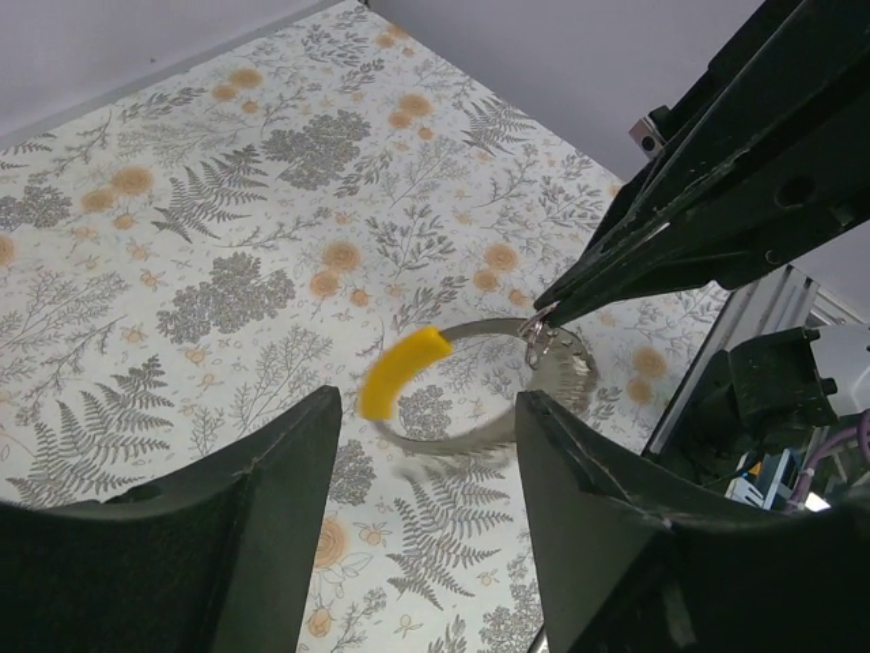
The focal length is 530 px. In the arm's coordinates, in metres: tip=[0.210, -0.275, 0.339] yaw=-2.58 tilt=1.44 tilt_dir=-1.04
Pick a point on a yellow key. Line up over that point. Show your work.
Yellow key: at (401, 370)
Spot straight below the gripper: (343, 571)
Error right in the picture ≈ -0.002 m
Error up in the picture ≈ 0.027 m
Picture right, in the arm's axes = (cos(yaw), sin(yaw)) = (cos(-2.58), sin(-2.58)) = (-0.846, -0.533)
Picture up, in the arm's axes = (-sin(yaw), cos(yaw)) = (0.533, -0.846)
Move = error right × picture right + error up × picture up = -0.002 × (-0.846, -0.533) + 0.027 × (0.533, -0.846) = (0.016, -0.022) m
Goal = tip + move = (0.210, -0.275) + (0.016, -0.022) = (0.226, -0.297) m
Distance to move = √(0.016² + (-0.022)²) = 0.027 m
Lined up before the move (within 0.02 m)? 0.027 ≥ 0.02, so no
